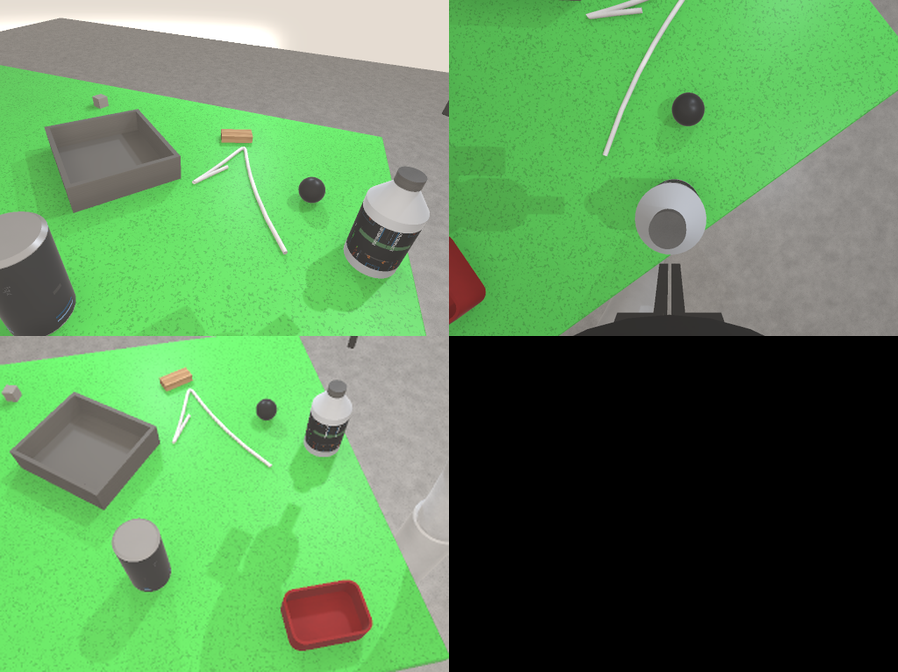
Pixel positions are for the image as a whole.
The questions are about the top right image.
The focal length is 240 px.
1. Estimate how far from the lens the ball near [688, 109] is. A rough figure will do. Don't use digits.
Twenty-nine centimetres.
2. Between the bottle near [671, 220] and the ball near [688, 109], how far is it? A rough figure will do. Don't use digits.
Fifteen centimetres.
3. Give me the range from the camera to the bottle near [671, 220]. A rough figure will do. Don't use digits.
Nineteen centimetres.
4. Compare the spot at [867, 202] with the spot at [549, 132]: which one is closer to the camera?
The spot at [549, 132].
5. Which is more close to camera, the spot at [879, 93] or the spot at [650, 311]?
The spot at [879, 93].
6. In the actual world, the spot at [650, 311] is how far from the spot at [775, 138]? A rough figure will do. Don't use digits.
Thirty-eight centimetres.
